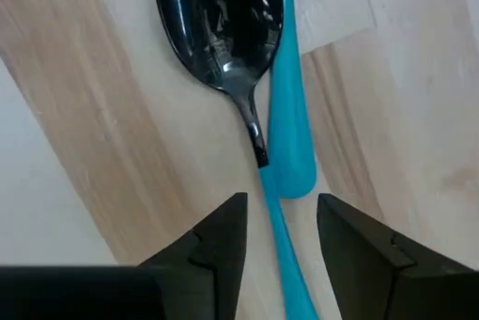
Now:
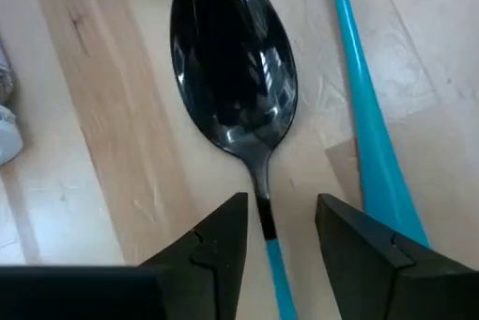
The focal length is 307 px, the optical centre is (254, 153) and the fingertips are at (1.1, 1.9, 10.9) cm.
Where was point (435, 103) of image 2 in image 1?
[372, 25]
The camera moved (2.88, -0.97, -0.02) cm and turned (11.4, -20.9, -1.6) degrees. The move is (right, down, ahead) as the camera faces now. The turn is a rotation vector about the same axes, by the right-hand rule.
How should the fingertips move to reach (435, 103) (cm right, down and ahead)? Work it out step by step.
Match in image 1: (372, 25)
Lens distortion: small
Without the rotation = (372, 25) rotated by (-11.4, 20.9, 1.6) degrees = (518, 76)
Parallax in x = 518 − 435 = 83 px
Pixels from centre = 518 − 254 = 264 px
Depth = (focal length × move right − pixels from centre × move ahead) ÷ parallax = (307 × 2.88 − 264 × (-0.02)) ÷ 83 = (884.16 − (-5.28)) ÷ 83 = 889.44 ÷ 83 = 10.7 cm
Right of the camera = (x − centre x) × depth ÷ focal length = (435 − 254) × 10.7 ÷ 307 = 6.3 cm
Down from the camera = (y − centre y) × depth ÷ focal length = (103 − 153) × 10.7 ÷ 307 = -1.7 cm
Offset = (right, down, depth) − fingertips = (6.3, -1.7, 10.7) − (1.1, 1.9, 10.9) = (5.2, -3.6, -0.2) cm
Would the fingertips close on that exact spot? no
